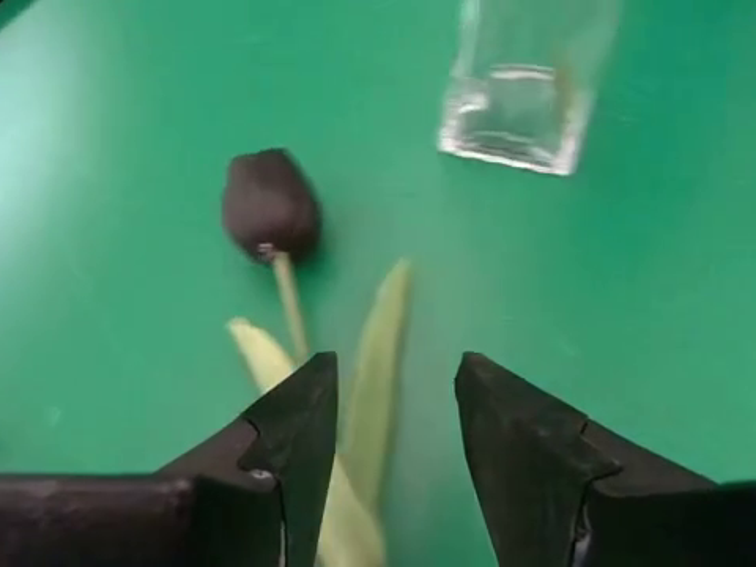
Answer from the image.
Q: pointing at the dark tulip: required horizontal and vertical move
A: To line the gripper up with the dark tulip, it should move 3.8 cm to the left and 2.4 cm up.
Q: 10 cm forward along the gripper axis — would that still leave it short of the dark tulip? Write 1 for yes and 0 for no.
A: 0
